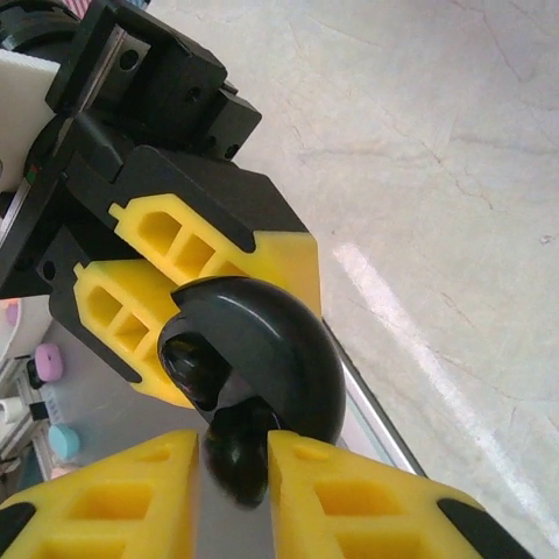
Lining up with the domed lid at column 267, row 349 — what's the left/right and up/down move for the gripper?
right 0.6 cm, up 2.3 cm

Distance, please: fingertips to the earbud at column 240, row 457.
0.2 cm

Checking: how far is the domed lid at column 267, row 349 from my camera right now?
8.6 cm

